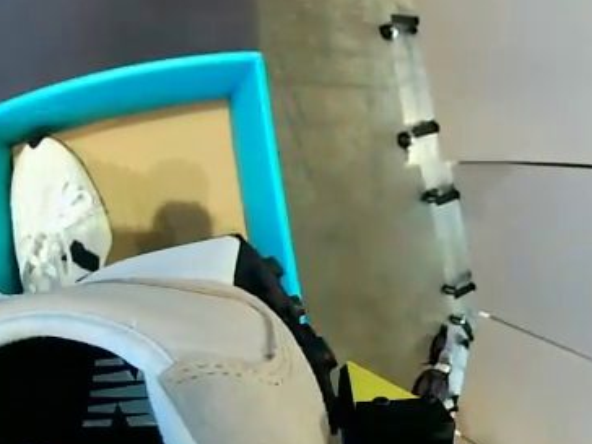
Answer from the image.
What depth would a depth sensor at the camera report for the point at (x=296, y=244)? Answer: 130.4 cm
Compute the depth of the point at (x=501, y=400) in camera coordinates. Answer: 139.1 cm
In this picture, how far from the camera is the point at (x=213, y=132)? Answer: 39.5 cm
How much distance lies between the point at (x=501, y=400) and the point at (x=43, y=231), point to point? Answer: 197.4 cm
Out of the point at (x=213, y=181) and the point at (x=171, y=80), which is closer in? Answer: The point at (x=171, y=80)
